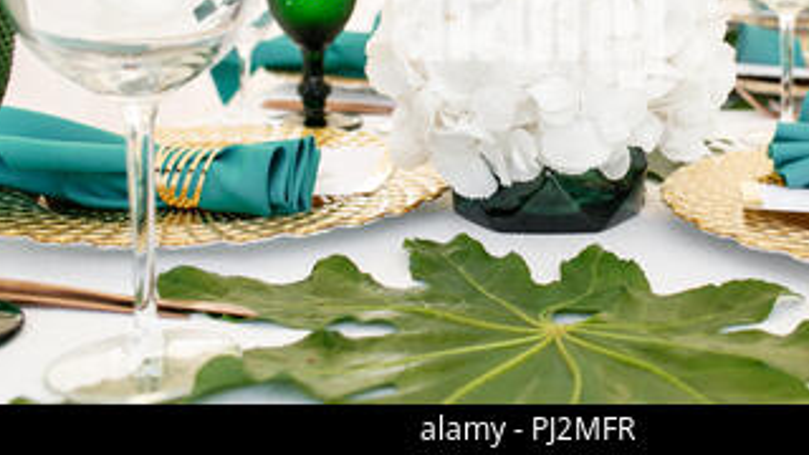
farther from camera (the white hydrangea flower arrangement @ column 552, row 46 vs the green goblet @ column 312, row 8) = green goblet
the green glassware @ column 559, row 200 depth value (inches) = 36
